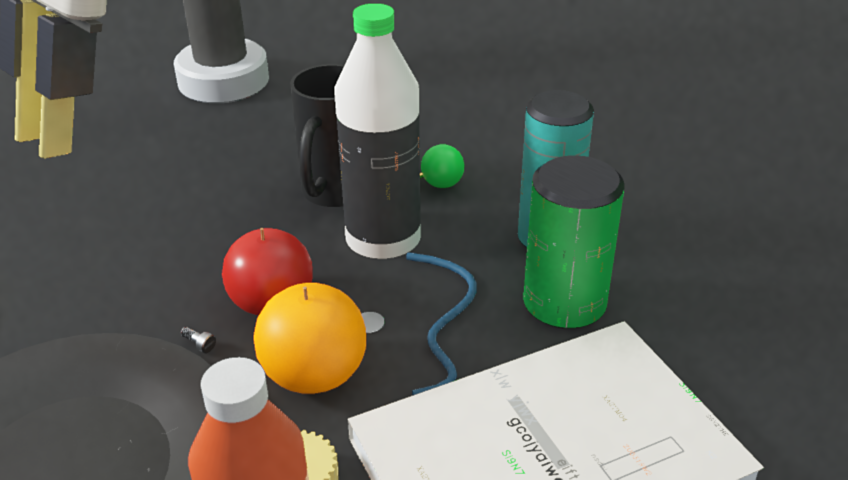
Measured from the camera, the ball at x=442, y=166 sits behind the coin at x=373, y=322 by 12 centimeters.
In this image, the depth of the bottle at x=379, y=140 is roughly 72 centimeters.
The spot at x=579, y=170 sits 67 centimeters from the camera.
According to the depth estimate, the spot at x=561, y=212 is 65 centimeters from the camera.
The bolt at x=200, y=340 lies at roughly 69 centimeters from the camera.
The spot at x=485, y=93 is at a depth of 102 centimeters.
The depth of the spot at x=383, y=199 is 75 centimeters.
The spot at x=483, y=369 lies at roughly 68 centimeters from the camera.
